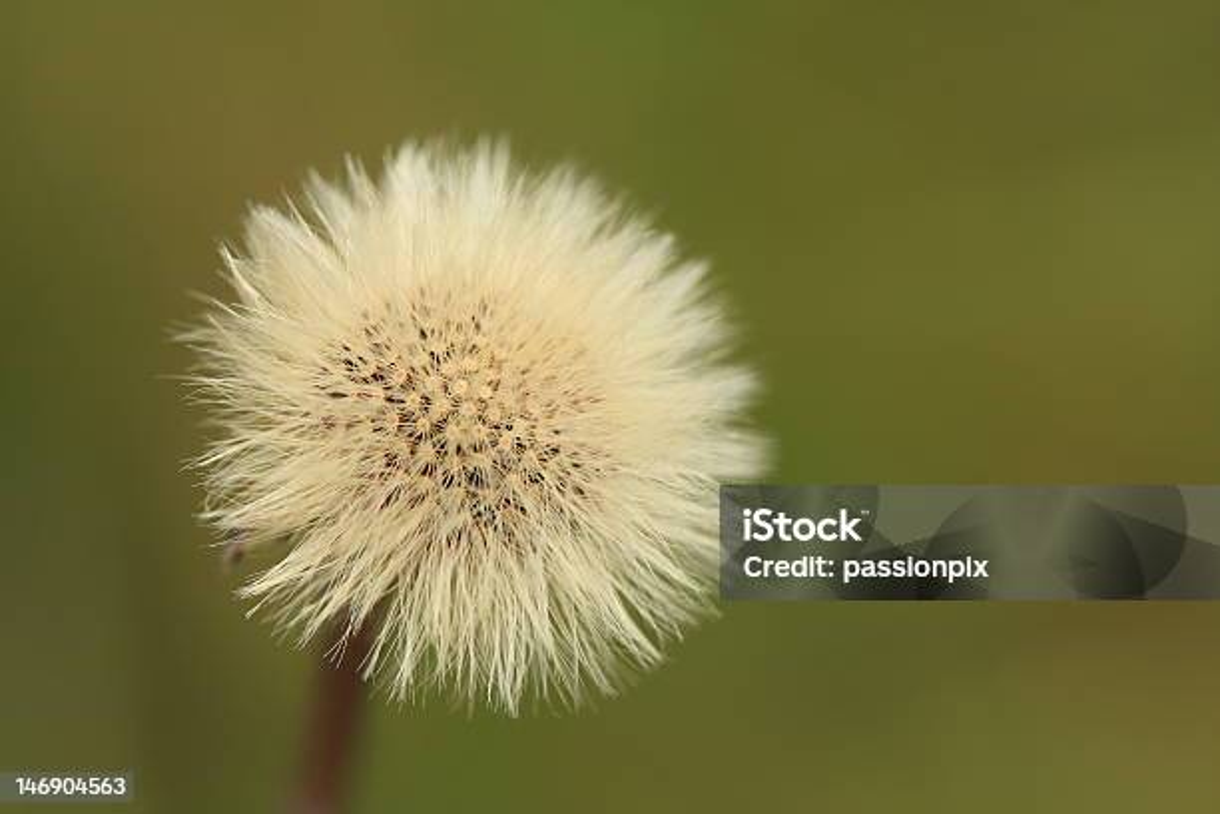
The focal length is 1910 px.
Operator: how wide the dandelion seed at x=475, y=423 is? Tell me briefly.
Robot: Approximately 0.033m.
